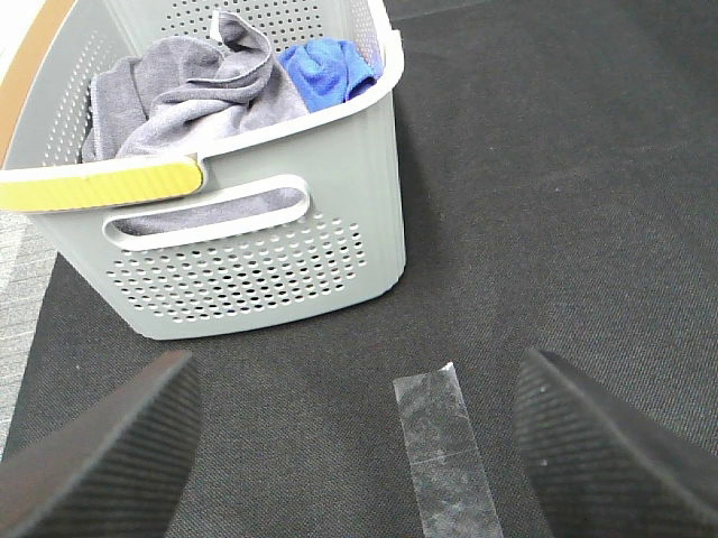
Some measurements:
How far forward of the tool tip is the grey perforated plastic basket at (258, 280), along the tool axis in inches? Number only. 9.9
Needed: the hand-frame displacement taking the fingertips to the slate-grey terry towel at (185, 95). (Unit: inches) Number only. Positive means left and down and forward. 5.6, -0.9, 15.7
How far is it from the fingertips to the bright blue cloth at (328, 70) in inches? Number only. 17.0
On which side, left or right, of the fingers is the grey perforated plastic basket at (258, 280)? left
